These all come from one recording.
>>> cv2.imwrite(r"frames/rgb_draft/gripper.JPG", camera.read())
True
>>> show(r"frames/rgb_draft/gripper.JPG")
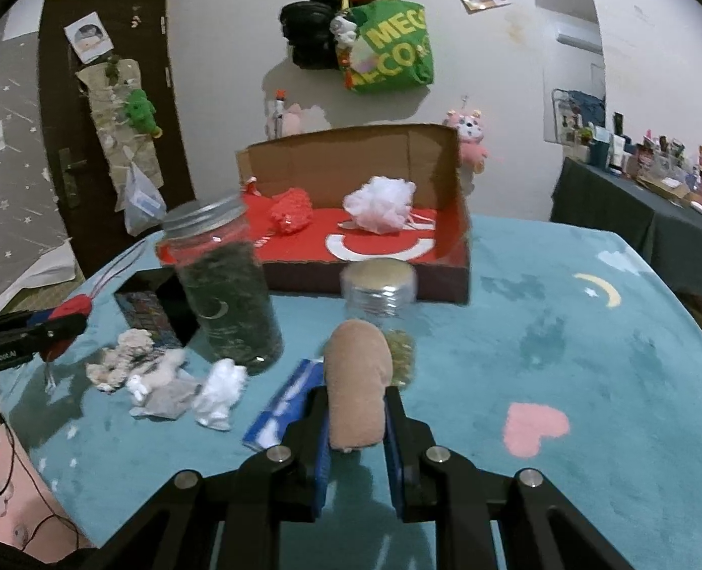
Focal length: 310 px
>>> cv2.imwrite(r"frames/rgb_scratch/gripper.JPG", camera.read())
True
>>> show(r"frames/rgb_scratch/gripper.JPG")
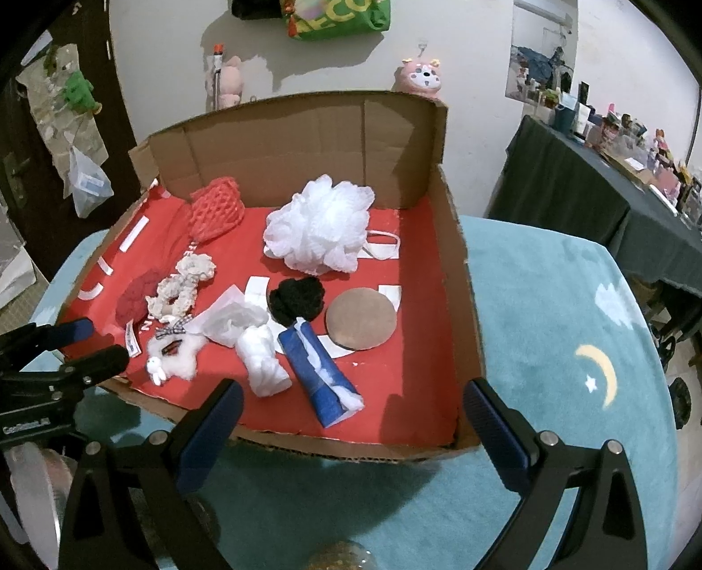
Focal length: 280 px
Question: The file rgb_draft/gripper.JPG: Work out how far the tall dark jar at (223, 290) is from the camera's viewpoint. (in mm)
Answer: 180

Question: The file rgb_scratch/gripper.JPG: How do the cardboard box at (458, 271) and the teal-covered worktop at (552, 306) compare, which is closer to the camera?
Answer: cardboard box

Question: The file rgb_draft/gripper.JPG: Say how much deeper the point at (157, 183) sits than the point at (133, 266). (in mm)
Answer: 790

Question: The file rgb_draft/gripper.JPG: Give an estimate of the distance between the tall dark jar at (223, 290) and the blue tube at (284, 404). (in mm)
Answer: 79

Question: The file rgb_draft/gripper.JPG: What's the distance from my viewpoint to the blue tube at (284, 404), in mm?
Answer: 172

